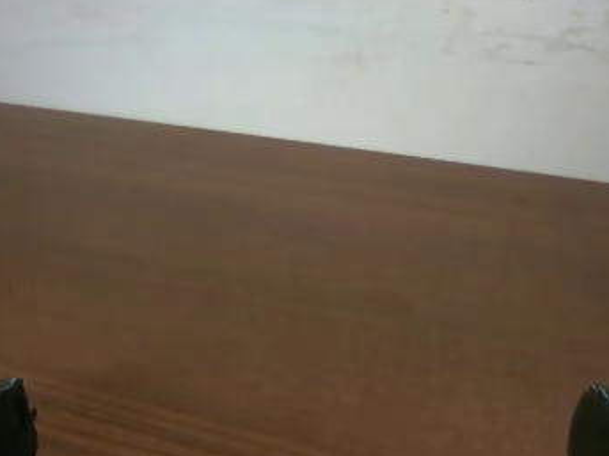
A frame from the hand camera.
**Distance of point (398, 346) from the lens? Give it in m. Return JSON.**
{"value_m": 0.363}

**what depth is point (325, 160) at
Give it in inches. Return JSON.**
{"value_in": 23.7}

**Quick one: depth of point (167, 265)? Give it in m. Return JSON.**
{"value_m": 0.426}

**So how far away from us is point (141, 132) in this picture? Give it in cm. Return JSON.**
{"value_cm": 64.4}

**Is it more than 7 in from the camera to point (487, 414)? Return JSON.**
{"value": true}

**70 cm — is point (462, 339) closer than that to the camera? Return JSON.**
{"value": true}

